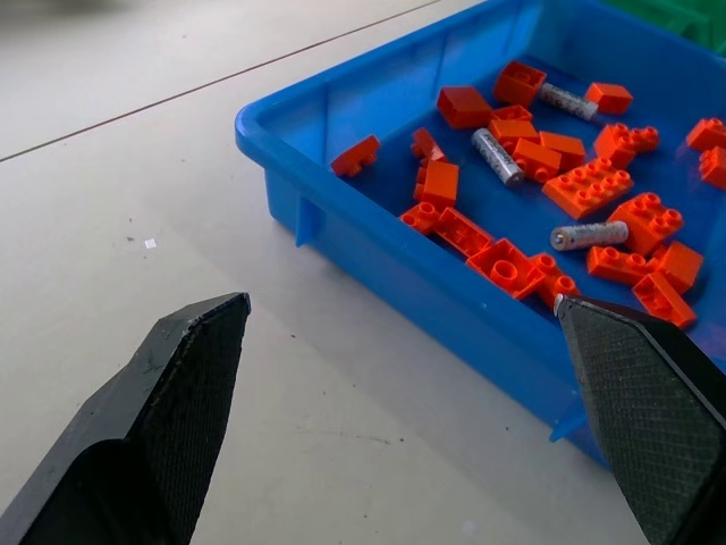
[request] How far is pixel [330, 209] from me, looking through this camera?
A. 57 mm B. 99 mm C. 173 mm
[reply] C
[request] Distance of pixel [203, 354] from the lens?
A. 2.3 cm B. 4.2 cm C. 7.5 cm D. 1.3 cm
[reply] C
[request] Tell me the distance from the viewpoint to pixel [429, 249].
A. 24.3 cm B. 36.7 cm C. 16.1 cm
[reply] C
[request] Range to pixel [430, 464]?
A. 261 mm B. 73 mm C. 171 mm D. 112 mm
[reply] C
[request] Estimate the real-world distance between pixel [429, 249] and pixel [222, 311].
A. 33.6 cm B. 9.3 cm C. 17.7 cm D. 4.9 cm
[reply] B
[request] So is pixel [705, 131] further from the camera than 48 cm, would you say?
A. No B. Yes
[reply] A
